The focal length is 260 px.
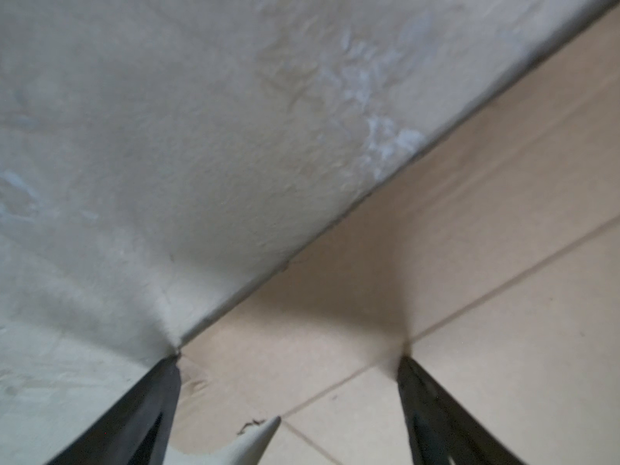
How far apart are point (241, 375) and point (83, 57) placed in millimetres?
90

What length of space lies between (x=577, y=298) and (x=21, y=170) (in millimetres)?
151

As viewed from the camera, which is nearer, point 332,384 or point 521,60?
point 521,60

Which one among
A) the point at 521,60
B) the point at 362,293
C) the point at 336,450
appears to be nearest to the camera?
the point at 521,60

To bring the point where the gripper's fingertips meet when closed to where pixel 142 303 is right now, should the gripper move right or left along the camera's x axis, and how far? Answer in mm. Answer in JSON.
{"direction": "left", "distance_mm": 41}

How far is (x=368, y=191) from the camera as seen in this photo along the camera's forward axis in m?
0.064

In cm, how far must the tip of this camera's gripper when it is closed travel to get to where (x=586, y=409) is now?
10.9

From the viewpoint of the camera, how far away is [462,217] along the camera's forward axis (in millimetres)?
69

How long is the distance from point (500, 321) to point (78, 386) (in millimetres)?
140

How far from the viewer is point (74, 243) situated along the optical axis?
0.209ft

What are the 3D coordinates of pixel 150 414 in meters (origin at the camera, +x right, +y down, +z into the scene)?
(-0.047, 0.051, 0.075)

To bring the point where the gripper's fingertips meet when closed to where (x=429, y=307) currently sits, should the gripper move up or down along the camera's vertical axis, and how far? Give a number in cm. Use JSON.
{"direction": "up", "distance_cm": 2.7}

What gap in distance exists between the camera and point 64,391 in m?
0.085

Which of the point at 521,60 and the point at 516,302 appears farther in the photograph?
the point at 516,302

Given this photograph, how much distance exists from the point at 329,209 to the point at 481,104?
0.039 m

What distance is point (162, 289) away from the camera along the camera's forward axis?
0.234ft

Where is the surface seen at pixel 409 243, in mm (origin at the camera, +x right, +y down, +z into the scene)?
(26, 3, 71)

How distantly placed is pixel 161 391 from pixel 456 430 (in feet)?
0.273

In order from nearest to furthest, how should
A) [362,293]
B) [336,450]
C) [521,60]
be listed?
[521,60] → [362,293] → [336,450]

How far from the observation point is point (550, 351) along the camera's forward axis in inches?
3.60

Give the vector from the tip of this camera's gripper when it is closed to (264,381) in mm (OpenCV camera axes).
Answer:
(-8, 0, -7)

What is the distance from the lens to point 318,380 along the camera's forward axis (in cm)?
9.1

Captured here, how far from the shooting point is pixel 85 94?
5.1 centimetres

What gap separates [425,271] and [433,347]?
0.093ft

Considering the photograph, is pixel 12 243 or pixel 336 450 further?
pixel 336 450

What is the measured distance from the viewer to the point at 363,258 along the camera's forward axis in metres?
0.072

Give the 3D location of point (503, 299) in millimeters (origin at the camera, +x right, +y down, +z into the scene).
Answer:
(56, 18, 81)
